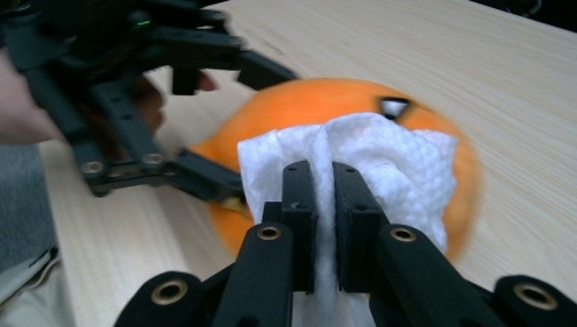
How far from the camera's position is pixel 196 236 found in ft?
0.64

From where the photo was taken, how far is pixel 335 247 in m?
0.08

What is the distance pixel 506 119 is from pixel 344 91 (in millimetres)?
218

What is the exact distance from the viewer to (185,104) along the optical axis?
0.973 ft

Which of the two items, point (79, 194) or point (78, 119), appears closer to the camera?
point (78, 119)

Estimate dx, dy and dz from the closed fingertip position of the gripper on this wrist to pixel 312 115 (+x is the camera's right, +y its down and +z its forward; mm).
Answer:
(2, -27, 15)

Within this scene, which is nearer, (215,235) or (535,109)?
(215,235)

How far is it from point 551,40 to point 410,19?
0.571 ft

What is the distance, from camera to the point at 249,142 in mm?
113

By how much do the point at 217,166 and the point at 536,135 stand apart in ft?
0.93

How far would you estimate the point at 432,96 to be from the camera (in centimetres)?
29.7

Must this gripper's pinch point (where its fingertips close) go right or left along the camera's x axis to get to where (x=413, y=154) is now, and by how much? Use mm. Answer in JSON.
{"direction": "right", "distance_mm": 36}

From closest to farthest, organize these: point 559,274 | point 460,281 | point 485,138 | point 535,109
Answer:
point 460,281
point 559,274
point 485,138
point 535,109

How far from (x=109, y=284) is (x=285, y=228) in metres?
0.16

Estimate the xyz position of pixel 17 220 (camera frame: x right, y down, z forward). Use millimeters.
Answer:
(-903, 189, 979)

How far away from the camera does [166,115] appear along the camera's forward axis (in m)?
0.28

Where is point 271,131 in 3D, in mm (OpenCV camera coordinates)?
(-6, -12, 116)

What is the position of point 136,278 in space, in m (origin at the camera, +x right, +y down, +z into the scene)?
(-0.091, 0.070, 0.177)

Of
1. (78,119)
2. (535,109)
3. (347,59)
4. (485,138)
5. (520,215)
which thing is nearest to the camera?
(78,119)

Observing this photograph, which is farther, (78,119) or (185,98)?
(185,98)

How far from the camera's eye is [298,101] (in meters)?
0.14

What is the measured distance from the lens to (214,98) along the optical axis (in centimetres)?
30.0

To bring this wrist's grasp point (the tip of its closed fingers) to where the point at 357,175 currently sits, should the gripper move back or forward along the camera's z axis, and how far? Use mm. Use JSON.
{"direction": "back", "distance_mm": 21}

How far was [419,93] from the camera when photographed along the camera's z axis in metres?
0.30

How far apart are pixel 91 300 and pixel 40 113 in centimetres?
10.7

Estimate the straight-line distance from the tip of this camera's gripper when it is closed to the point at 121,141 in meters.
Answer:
0.09

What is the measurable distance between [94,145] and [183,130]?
0.487ft
